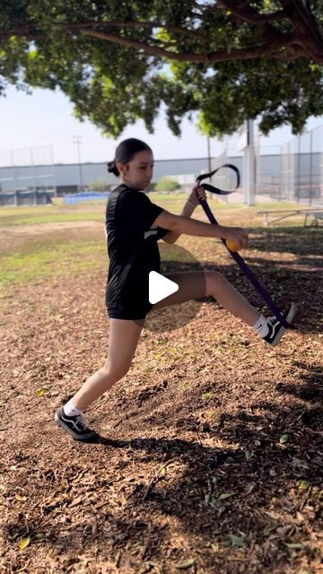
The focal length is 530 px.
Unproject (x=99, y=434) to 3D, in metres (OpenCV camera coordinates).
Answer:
(-0.41, 0.97, 3.48)

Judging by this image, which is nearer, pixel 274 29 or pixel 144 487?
pixel 144 487

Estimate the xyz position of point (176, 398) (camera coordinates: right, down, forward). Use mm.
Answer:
(107, 810, 3848)

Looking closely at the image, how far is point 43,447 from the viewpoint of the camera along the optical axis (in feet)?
11.2

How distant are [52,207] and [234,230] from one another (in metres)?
42.4

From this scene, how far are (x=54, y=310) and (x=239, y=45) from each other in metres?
7.37

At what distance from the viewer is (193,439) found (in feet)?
10.7

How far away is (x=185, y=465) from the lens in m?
2.99

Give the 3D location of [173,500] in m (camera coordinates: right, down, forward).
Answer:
(0.06, 1.09, 2.71)

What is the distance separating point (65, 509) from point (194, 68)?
13339mm

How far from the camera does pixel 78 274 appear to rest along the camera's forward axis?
10.2 m

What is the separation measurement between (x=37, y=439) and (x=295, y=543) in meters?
1.88

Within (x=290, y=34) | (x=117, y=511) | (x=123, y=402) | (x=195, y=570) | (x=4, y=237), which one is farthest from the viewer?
(x=4, y=237)

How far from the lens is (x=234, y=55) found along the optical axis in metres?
10.0

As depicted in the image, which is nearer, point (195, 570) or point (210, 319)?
point (195, 570)

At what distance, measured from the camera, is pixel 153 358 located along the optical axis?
481cm

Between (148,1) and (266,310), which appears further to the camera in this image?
(148,1)

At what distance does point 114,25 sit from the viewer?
10109 mm

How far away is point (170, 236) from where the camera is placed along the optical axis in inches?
132

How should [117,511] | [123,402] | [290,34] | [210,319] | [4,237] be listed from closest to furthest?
[117,511] → [123,402] → [210,319] → [290,34] → [4,237]

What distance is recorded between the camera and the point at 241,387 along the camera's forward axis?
3857 millimetres

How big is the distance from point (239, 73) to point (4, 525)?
11749 mm

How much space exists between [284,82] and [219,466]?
12.0 metres
